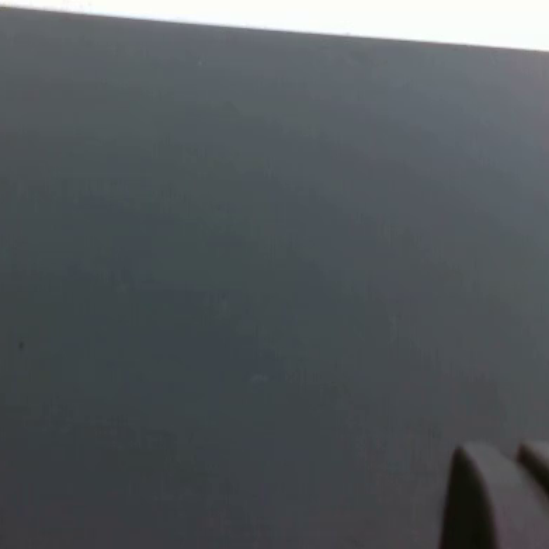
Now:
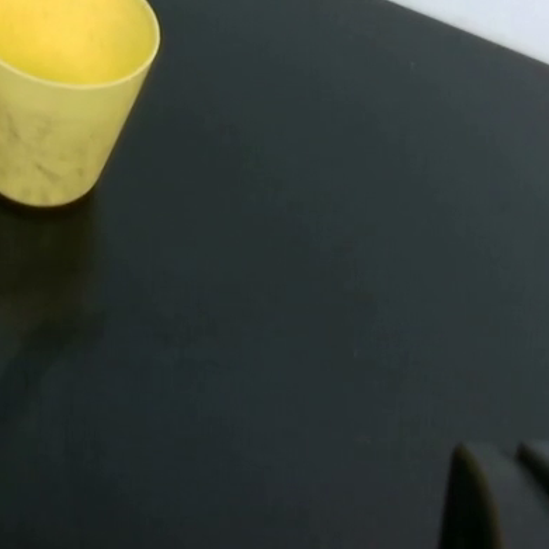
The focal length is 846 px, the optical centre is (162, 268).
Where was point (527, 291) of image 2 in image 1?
[375, 211]
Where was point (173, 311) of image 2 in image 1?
[22, 317]
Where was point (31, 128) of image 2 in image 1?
out of view
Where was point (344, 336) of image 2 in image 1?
[211, 293]
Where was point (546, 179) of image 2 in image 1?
[359, 119]
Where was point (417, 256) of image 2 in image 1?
[260, 208]
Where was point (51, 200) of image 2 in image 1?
out of view
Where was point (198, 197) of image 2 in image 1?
[22, 213]
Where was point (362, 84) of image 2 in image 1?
[160, 87]
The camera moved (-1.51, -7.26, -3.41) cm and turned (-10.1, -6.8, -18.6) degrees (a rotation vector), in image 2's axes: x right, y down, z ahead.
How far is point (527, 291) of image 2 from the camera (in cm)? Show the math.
Match in image 1: (375, 211)
Lens distortion: small
Without the rotation = (375, 211) rotated by (10.1, 6.8, 18.6) degrees = (522, 148)
Disparity in y = 148 - 291 = -143 px
Pixels from centre = 148 - 268 = -120 px
Depth = (focal length * move down - pixels from centre * move ahead) / disparity = (846 * (-7.26) - (-120) * (-3.41)) / (-143) = (-6141.96 - 409.2) / (-143) = -6551.16 / (-143) = 45.8 cm
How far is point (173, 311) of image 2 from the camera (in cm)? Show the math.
Match in image 1: (22, 317)
Lens distortion: small
Without the rotation = (22, 317) rotated by (10.1, 6.8, 18.6) degrees = (137, 139)
Disparity in y = 139 - 311 = -172 px
Pixels from centre = 139 - 268 = -129 px
Depth = (focal length * move down - pixels from centre * move ahead) / disparity = (846 * (-7.26) - (-129) * (-3.41)) / (-172) = (-6141.96 - 439.89) / (-172) = -6581.85 / (-172) = 38.3 cm
